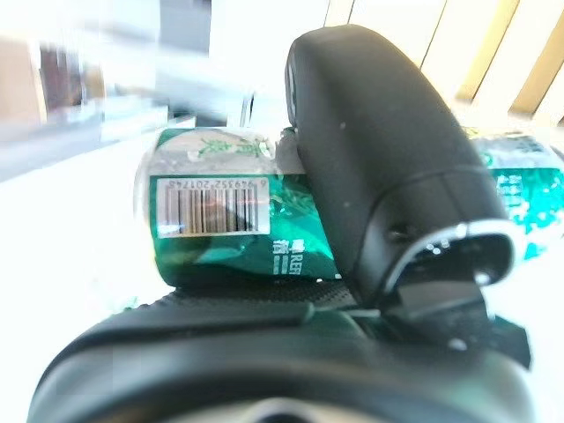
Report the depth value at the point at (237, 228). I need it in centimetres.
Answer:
7.5
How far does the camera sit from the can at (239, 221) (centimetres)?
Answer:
7.5
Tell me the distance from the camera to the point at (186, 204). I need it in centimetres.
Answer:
7.4
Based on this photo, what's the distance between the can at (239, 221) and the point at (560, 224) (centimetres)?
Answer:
10.6
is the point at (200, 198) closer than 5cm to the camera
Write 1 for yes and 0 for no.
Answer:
0
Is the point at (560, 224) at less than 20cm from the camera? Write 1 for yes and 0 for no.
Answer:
1
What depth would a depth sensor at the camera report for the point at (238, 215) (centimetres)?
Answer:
7.5
